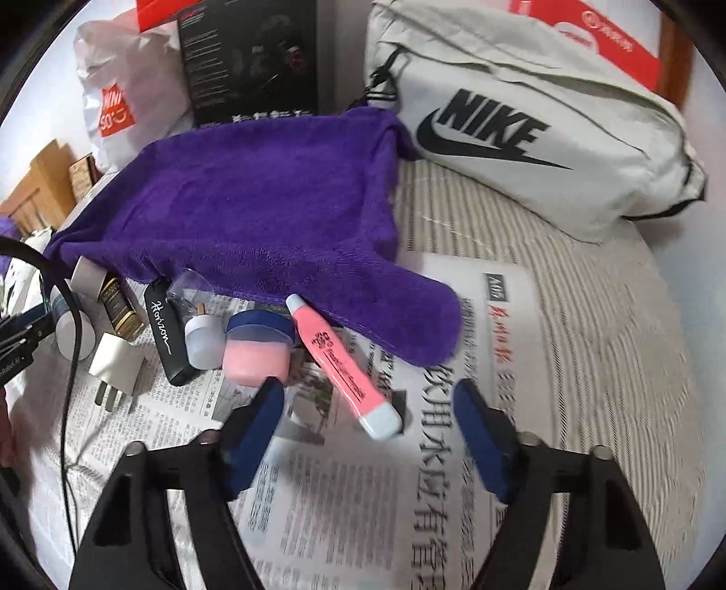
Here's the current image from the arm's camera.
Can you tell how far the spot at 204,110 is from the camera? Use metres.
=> 0.287 m
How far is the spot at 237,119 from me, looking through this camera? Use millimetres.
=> 308 mm
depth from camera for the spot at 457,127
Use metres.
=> 0.200 m
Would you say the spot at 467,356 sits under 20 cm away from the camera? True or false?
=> true
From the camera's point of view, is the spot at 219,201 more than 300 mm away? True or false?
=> false
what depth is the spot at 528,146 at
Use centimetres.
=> 17.3 cm
